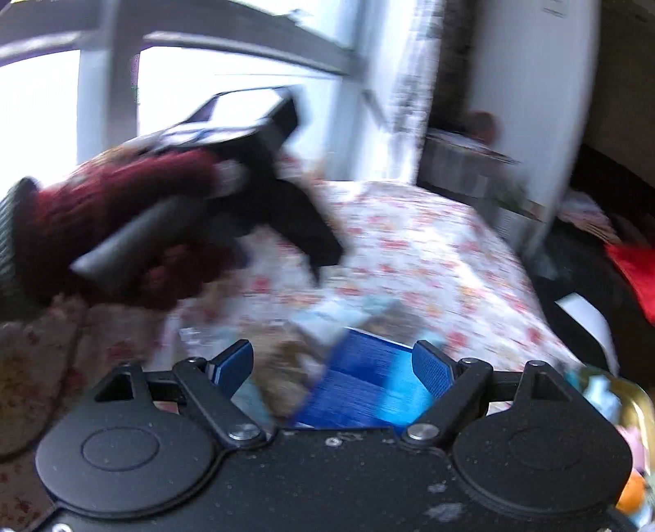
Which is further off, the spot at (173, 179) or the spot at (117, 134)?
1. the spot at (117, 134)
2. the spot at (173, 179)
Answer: 1. the spot at (117, 134)
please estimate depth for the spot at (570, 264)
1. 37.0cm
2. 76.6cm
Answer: 2. 76.6cm
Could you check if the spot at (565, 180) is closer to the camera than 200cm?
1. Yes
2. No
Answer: 1. Yes
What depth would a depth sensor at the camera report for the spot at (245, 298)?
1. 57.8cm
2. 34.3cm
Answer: 2. 34.3cm
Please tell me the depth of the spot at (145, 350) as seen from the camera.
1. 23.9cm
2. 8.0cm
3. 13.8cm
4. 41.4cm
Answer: 1. 23.9cm
